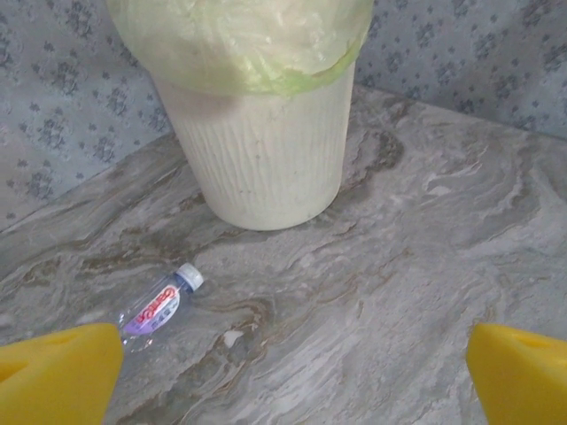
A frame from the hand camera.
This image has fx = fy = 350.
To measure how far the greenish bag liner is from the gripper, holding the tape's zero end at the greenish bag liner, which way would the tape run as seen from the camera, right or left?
right

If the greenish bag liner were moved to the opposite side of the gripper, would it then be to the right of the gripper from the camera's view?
yes

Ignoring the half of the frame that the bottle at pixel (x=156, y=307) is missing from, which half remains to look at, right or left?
left

